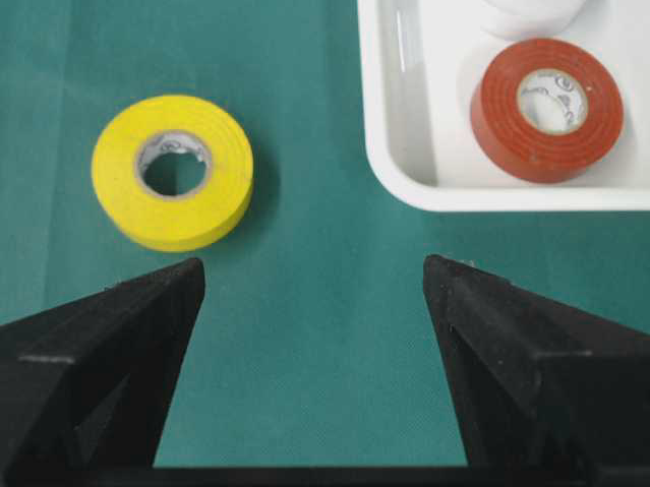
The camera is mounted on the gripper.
Q1. camera to pixel (417, 78) longer than camera to pixel (519, 454)? (Y/N)
A1. Y.

Q2. What distance separates pixel (20, 130) from the camera, in millimeters?
A2. 322

Q3. Could you estimate how far pixel (16, 157) is from the camera, in millimeters?
A3. 318

